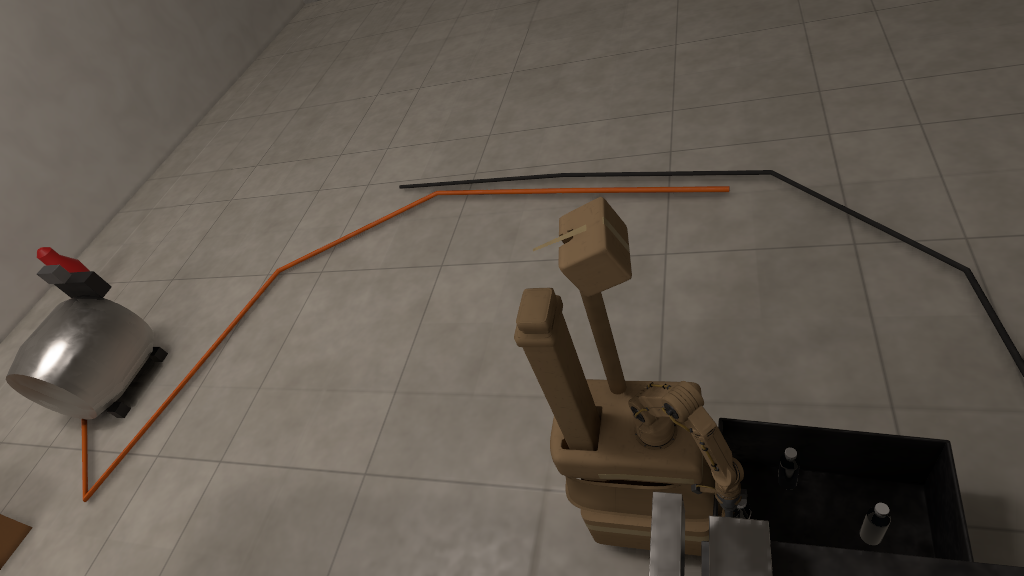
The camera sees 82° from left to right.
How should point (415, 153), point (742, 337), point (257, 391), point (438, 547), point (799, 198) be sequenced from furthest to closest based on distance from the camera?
point (415, 153), point (257, 391), point (799, 198), point (742, 337), point (438, 547)

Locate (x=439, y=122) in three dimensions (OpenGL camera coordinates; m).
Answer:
(-0.529, 1.209, -4.283)

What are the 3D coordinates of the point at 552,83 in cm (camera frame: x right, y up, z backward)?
(28.9, 146.1, -418.9)

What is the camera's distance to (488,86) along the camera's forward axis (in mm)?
4430

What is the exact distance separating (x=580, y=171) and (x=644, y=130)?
1.577 feet

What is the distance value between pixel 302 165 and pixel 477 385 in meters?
2.687

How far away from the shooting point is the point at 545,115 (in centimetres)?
393.8

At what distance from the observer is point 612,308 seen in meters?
2.698

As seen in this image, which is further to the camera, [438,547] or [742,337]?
[742,337]

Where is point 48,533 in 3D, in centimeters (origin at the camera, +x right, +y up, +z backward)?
(-219.2, -116.1, -277.3)

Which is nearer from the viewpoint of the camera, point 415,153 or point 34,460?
point 34,460

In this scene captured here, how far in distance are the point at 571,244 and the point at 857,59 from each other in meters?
3.028

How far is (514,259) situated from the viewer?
3.100 meters

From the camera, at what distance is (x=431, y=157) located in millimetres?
3999

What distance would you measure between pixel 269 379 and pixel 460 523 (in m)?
1.394

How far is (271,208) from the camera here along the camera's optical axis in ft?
13.642

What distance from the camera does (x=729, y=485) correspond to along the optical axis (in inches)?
54.06

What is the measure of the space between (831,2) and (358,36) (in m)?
4.220

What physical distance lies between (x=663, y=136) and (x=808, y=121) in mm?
760

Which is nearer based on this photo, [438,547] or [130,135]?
[438,547]

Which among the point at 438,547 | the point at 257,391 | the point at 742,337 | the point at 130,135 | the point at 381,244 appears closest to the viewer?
the point at 438,547

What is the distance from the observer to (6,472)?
3.135 metres

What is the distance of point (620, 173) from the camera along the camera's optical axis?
3.253 meters
